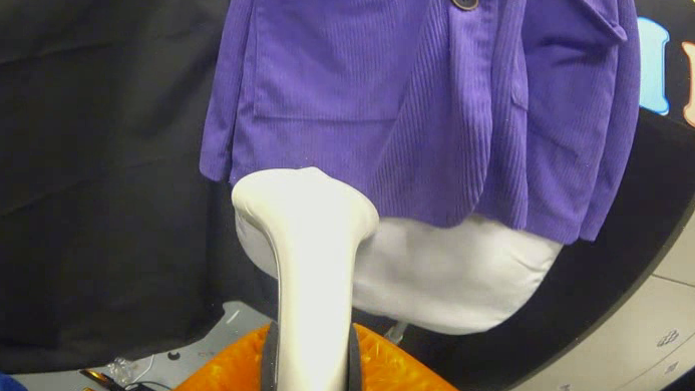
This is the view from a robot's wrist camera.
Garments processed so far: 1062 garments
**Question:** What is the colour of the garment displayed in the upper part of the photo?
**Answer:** Purple

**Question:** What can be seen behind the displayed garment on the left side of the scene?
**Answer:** A black cloth-like backdrop hangs behind the garment on the left side.

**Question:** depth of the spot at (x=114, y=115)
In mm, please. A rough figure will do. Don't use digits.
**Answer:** Five hundred fifty-two millimetres.

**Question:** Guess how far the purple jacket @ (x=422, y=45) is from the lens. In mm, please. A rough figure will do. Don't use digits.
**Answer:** One hundred eighty-six millimetres.

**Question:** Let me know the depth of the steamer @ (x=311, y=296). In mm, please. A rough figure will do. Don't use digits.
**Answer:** One hundred twenty-five millimetres.

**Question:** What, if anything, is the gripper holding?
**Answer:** The gripper is holding a white handheld device with a wide head, which resembles a steamer.

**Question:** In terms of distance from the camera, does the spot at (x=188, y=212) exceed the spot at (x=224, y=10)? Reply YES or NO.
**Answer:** YES.

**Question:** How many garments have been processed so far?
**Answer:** So far, 1062 garments have been processed.

